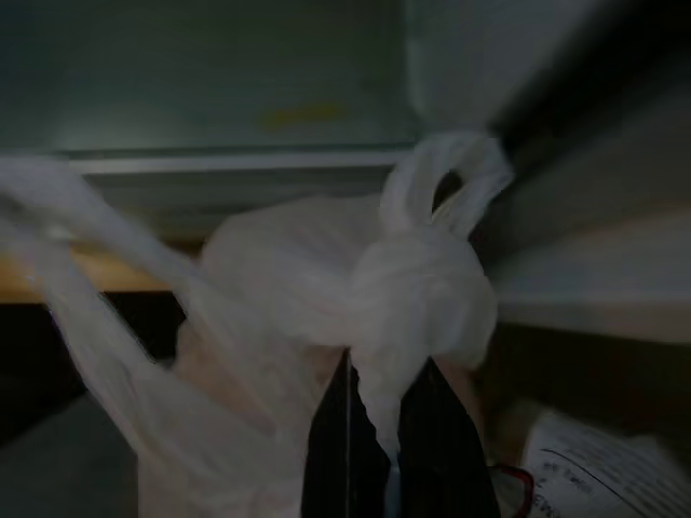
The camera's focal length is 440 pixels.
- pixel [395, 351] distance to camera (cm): 7.8
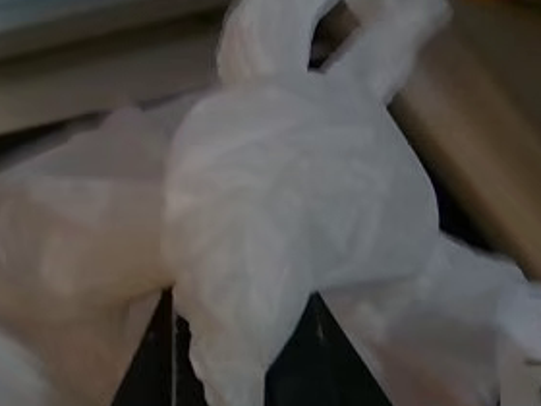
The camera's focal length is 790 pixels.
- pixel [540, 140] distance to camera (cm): 64.4
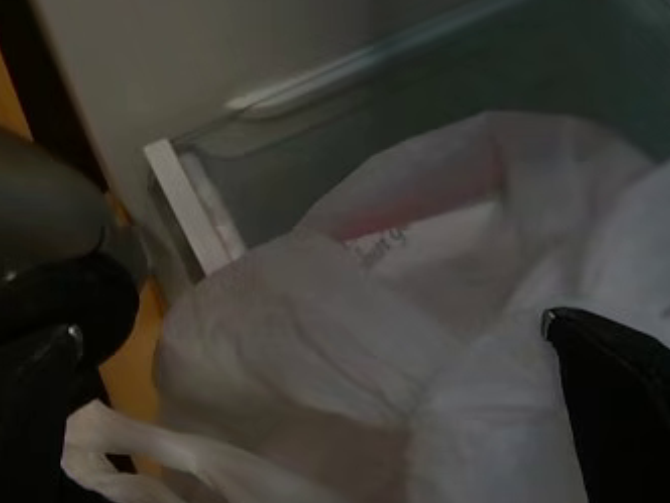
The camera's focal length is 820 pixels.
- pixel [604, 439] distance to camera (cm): 10.1
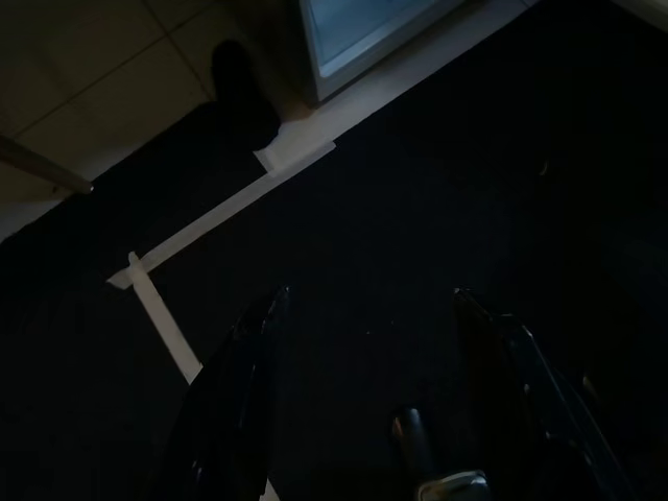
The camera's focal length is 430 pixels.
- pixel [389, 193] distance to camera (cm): 73.4
